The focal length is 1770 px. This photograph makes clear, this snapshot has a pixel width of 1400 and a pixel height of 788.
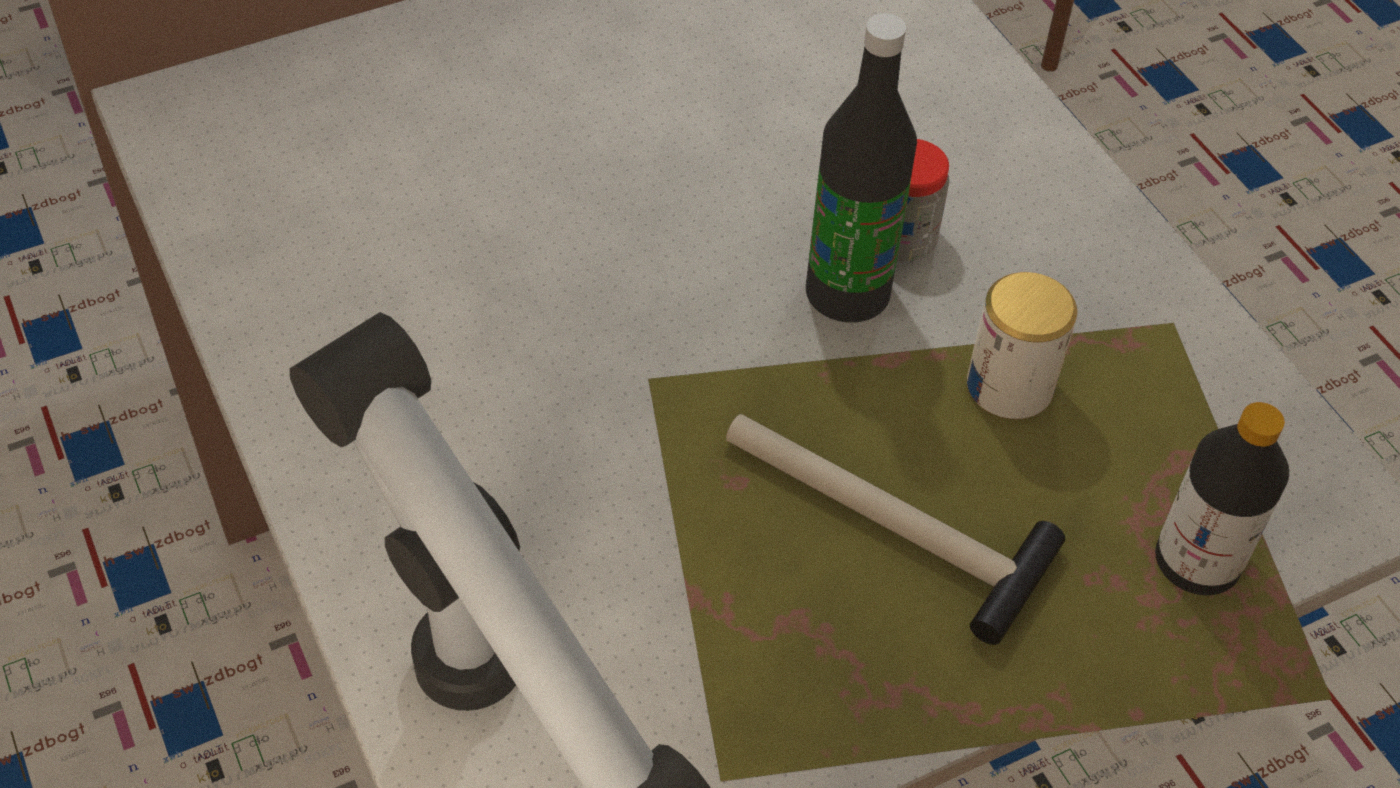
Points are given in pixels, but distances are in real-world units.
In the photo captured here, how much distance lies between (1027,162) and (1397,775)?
39.56 inches

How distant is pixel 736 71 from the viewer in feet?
5.729

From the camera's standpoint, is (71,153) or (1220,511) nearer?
(1220,511)

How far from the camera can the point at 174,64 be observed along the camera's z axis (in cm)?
172.6

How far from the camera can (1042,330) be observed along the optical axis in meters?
1.407

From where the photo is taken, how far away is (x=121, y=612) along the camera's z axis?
7.415 ft

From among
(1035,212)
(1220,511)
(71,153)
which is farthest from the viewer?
(71,153)

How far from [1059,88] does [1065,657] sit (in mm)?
1745

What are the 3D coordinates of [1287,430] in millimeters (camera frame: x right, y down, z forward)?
(494, 31, 1492)

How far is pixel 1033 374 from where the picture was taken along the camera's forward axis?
143.8 centimetres

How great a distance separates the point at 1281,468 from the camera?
1.290 m

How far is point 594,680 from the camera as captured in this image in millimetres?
1109

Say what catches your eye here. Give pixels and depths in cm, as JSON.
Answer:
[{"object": "can", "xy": [1021, 344], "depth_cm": 141.0}, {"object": "bottle", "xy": [1224, 503], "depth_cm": 129.6}]

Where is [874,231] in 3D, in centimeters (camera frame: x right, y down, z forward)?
(14.4, -13.4, 146.1)

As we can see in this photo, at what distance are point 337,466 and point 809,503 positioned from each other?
1.260 ft

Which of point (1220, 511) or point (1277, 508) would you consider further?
point (1277, 508)

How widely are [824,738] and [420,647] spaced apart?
304mm

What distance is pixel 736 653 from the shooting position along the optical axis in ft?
4.413
